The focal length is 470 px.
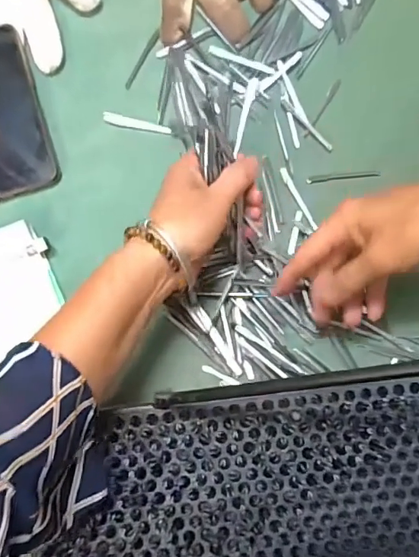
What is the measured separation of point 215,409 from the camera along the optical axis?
0.33 metres

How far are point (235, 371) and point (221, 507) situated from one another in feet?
0.36

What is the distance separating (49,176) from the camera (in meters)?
0.45

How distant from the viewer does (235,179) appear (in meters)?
0.35

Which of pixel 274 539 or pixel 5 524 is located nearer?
pixel 5 524

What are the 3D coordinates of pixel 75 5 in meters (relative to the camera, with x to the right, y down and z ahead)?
(-0.129, -0.264, 0.467)

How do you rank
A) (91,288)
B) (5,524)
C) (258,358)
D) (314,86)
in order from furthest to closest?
(314,86), (258,358), (91,288), (5,524)

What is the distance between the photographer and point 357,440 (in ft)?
1.06

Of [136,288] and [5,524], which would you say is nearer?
[5,524]

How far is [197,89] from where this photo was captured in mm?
452

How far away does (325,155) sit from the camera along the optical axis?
43.8 cm

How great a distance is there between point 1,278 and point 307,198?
0.28 meters

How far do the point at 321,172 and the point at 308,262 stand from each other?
0.12m

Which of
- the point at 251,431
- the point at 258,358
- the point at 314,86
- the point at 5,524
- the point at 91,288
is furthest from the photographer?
the point at 314,86

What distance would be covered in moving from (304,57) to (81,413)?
0.38 meters

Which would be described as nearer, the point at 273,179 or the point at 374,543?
the point at 374,543

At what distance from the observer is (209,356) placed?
40.6 cm

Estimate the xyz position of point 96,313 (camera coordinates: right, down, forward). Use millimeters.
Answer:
(-67, 21, 288)

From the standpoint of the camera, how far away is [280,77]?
17.62 inches

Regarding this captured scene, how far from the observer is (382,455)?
323mm

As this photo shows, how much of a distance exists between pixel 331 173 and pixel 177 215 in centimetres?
17.8

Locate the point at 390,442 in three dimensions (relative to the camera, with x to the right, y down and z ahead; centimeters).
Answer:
(12.7, 11.5, 32.4)

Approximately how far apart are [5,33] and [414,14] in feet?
1.31
